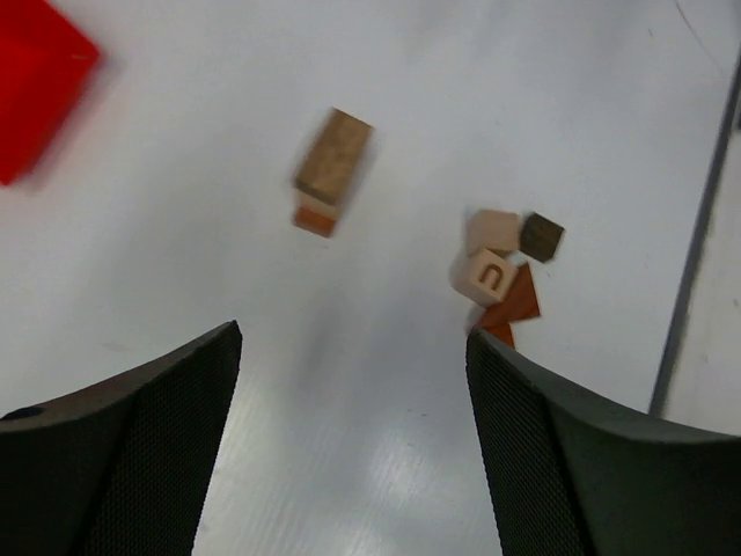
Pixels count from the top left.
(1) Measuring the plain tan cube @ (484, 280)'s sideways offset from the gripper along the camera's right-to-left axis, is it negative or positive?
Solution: negative
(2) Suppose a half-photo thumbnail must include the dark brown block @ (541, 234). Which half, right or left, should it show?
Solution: right
